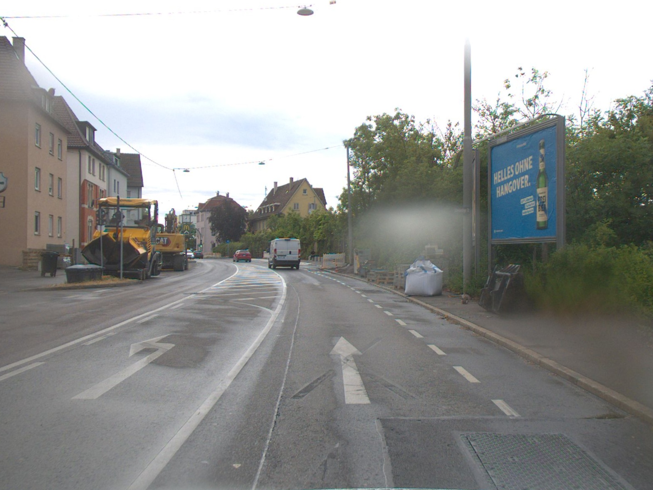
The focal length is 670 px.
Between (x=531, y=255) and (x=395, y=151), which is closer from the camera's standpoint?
(x=531, y=255)

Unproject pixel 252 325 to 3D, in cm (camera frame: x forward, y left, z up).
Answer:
(1315, 145, -149)

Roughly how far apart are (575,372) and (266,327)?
21.2ft

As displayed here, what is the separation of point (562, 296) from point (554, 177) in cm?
361

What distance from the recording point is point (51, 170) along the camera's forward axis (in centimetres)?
4800

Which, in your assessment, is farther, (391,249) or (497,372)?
(391,249)

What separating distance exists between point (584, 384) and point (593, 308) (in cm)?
514

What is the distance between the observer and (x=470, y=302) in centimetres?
1806

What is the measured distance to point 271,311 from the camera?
16.1m

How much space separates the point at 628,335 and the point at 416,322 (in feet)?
15.2

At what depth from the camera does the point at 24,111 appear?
140 ft

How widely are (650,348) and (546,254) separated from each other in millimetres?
5347

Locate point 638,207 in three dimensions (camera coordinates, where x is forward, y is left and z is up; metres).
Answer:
(16.85, -8.03, 0.93)

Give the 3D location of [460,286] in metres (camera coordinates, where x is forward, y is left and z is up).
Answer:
(21.08, -4.26, -1.26)

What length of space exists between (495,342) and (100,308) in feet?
32.8

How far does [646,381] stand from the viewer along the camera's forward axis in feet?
23.5

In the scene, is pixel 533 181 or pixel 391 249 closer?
pixel 533 181

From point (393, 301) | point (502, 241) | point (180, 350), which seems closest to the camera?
point (180, 350)

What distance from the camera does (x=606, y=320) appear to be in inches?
436

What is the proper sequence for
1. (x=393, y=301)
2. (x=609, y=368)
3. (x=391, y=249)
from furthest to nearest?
1. (x=391, y=249)
2. (x=393, y=301)
3. (x=609, y=368)

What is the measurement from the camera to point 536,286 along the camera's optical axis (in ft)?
50.3

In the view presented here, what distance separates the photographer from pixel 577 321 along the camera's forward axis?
1230 centimetres

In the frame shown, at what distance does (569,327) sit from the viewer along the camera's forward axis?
11.7 metres
